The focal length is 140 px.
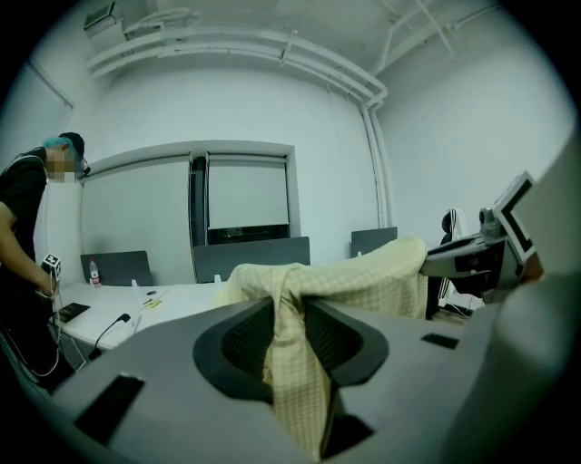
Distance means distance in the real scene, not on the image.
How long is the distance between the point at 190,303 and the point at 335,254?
1132 mm

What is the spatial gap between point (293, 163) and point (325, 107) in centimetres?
88.3

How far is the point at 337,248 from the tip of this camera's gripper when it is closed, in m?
1.187

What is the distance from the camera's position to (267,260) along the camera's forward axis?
0.911m

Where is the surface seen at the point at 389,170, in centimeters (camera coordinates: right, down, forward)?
(127.9, -77.7, 145.3)

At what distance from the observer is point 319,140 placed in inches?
45.06

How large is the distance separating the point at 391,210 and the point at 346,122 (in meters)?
1.179

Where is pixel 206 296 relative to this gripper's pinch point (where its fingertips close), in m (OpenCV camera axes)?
(-0.449, 0.294, 0.507)

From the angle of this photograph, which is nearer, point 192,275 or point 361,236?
point 192,275

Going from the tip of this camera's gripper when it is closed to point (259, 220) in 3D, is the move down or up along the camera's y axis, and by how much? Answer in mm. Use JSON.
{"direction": "up", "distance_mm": 142}

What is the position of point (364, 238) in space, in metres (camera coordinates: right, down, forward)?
(0.700, 0.073, 1.203)

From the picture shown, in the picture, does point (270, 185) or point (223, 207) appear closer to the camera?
point (223, 207)

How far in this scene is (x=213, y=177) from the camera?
1.002 metres

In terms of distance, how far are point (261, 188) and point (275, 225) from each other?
0.349 m

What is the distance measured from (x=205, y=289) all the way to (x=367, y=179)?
1785mm

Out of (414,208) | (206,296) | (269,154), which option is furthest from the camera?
(414,208)

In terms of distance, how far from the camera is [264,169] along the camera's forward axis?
115.5 centimetres

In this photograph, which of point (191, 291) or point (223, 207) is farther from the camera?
point (223, 207)

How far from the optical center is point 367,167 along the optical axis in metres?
1.386

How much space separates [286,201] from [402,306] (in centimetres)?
118.4

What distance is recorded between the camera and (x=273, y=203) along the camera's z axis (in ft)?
3.917

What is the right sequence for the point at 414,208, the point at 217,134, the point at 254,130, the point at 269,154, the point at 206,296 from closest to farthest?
the point at 206,296 → the point at 217,134 → the point at 254,130 → the point at 269,154 → the point at 414,208

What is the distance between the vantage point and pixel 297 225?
1.120 metres

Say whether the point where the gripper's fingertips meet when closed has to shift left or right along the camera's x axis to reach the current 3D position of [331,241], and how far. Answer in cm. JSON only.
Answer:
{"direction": "right", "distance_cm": 36.1}

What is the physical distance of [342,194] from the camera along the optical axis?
1235mm

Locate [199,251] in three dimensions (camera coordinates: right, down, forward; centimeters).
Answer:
(-56.7, 12.8, 76.0)

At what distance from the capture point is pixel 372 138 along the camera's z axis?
140.8 cm
